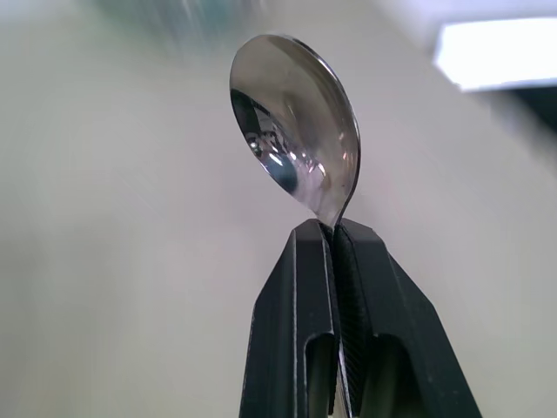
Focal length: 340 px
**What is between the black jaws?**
The spoon's handle.

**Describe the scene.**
A black gripper holds a shiny metal spoon upright, with its bowl showing above the jaws. The background is a blurry pale surface, with a bright white patch at the upper right and a greenish blur at the top left.

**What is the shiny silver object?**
It is a metal spoon.

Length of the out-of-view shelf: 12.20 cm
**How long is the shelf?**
12.20 cm

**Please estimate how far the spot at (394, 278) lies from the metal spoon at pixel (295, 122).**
approx. 5 centimetres

